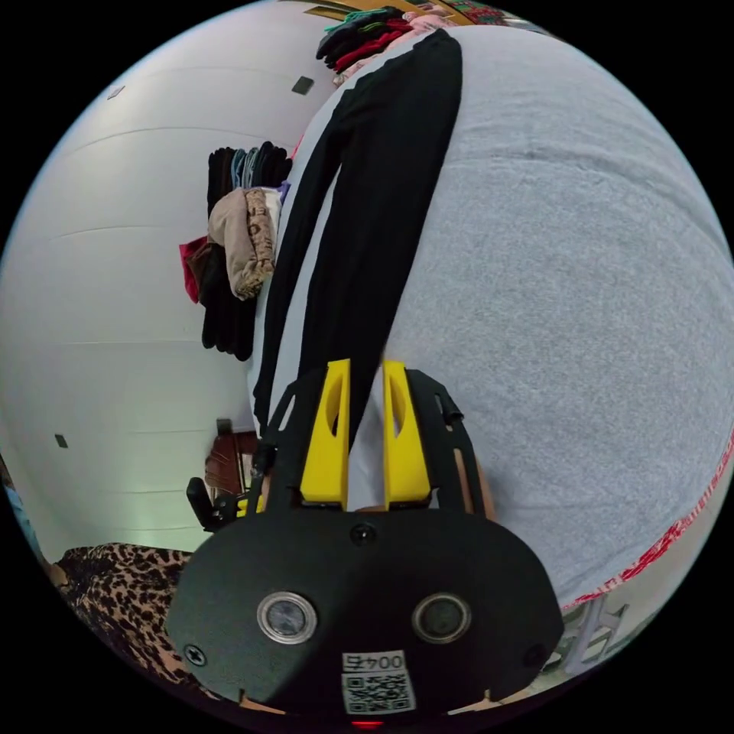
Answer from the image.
### How far away from the viewer does the spot at pixel column 515, row 332 sit in cm?
12.0 centimeters.

### The spot at pixel column 218, row 219: how much farther than the spot at pixel column 339, row 337 in cm?
23.3 centimeters.

### Find the distance between the spot at pixel column 504, row 424 and the camera. Report lengths in cm.
12.7 centimeters.

### How much further from the lens than the spot at pixel column 479, row 445 is the spot at pixel column 391, row 284 in cm?
6.2 centimeters.

### Report the depth value at the spot at pixel column 239, row 379. Report lengths in cm.
134.0 centimeters.

### Q: distance between the spot at pixel column 239, row 379 and the spot at pixel column 339, row 337 in cm?
138.7 centimeters.

